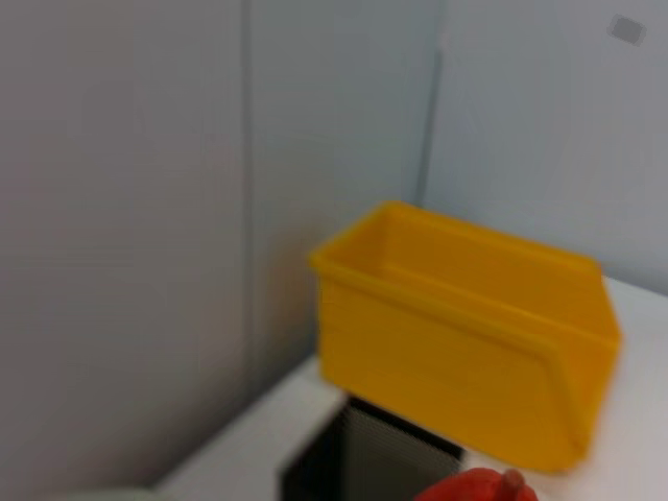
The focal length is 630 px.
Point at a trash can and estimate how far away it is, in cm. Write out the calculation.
Location: (464, 329)
Edge pixels: (318, 294), (609, 378)
Span in pixels = sqrt((609 - 318)^2 + (378 - 294)^2) = 303 px
Real span ≈ 21.8 cm
Depth = focal length * real span / span in pixels = 630 * 21.8 / 303 = 45.3 cm
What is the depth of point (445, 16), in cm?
74.3
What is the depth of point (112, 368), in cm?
41.1
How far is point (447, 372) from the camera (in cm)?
45.7
